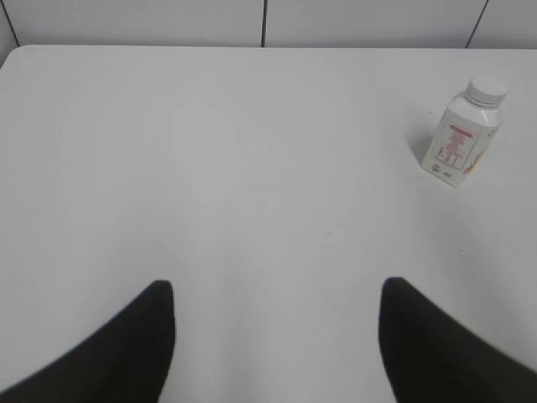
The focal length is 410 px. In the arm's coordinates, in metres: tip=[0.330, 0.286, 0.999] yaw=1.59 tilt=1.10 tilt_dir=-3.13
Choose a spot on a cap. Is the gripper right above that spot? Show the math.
Cap: at (485, 91)
Where the gripper would land: below the image
Error right in the image ≈ 0.206 m
Error up in the image ≈ 0.284 m
Image right, in the arm's axes = (cos(yaw), sin(yaw)) = (cos(1.59), sin(1.59)) = (-0.019, 1.000)
Image up, in the arm's axes = (-sin(yaw), cos(yaw)) = (-1.000, -0.019)
Move = error right · image right + error up · image up = 0.206 · (-0.019, 1.000) + 0.284 · (-1.000, -0.019) = (-0.288, 0.201) m
Goal = tip + move = (0.330, 0.286) + (-0.288, 0.201) = (0.042, 0.487) m
Distance to move = √((-0.288)² + 0.201²) = 0.351 m
Lined up (within 0.02 m)? 0.351 ≥ 0.02, so no
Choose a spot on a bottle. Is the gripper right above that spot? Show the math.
Bottle: at (472, 117)
Where the gripper would land: below the image
Error right in the image ≈ 0.200 m
Error up in the image ≈ 0.274 m
Image right, in the arm's axes = (cos(yaw), sin(yaw)) = (cos(1.59), sin(1.59)) = (-0.019, 1.000)
Image up, in the arm's axes = (-sin(yaw), cos(yaw)) = (-1.000, -0.019)
Move = error right · image right + error up · image up = 0.200 · (-0.019, 1.000) + 0.274 · (-1.000, -0.019) = (-0.278, 0.195) m
Goal = tip + move = (0.330, 0.286) + (-0.278, 0.195) = (0.052, 0.481) m
Distance to move = √((-0.278)² + 0.195²) = 0.340 m
Lined up (within 0.02 m)? 0.340 ≥ 0.02, so no
